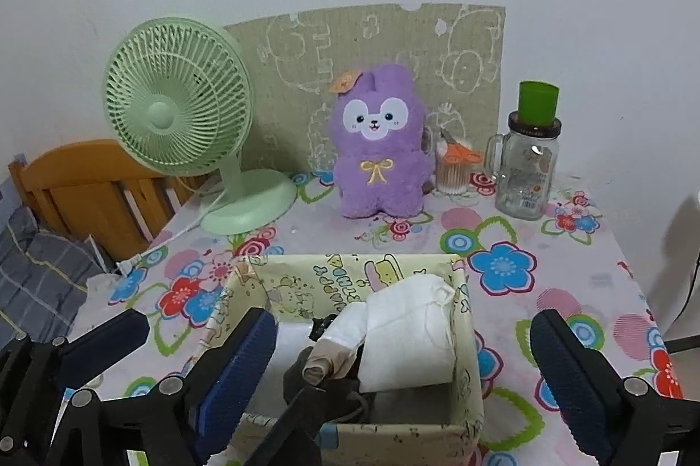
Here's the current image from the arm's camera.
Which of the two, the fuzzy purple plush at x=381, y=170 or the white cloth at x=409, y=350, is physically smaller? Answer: The white cloth.
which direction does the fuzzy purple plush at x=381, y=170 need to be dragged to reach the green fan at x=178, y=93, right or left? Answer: Left.
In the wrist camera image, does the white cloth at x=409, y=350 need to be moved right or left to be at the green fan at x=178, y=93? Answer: Left.
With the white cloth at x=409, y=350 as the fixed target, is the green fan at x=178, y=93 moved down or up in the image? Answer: Down.
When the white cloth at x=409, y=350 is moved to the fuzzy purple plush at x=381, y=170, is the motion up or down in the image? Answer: Up.
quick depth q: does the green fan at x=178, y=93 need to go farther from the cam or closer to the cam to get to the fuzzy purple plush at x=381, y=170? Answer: Farther.
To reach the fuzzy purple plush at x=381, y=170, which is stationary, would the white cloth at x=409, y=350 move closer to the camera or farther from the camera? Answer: Farther.
